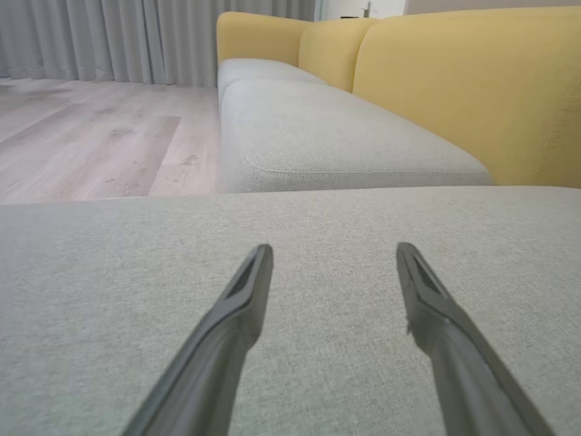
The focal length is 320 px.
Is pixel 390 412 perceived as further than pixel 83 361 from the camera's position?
No

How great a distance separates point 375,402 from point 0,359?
18.3 cm

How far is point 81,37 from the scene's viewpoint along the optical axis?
2.939m

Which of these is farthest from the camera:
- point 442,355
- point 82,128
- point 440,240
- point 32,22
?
point 32,22

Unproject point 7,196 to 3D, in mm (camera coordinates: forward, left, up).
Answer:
(1100, 905, 69)

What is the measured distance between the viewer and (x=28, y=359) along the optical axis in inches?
6.41

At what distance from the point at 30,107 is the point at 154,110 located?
70.7 cm

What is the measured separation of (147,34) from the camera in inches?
118.84

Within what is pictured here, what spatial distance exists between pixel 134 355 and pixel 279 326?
7.4 centimetres

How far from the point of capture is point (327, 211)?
318 mm

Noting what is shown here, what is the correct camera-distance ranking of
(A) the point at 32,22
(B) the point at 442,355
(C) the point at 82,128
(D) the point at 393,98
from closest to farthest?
(B) the point at 442,355 < (D) the point at 393,98 < (C) the point at 82,128 < (A) the point at 32,22

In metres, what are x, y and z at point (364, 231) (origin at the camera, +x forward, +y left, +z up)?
(0.281, -0.067, -0.012)

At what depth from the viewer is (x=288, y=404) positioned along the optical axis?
0.143 metres

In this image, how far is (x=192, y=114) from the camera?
2222 millimetres

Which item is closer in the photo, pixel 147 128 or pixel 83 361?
pixel 83 361

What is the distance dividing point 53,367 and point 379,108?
104.7 centimetres

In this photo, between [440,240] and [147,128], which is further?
[147,128]

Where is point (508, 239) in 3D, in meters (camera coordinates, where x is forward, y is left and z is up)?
(0.275, -0.207, -0.020)

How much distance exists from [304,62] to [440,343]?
249.2 centimetres

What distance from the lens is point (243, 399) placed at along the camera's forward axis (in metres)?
0.146

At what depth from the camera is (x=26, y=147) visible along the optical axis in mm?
1493

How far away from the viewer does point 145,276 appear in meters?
0.219

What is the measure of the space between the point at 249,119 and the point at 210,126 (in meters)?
1.314
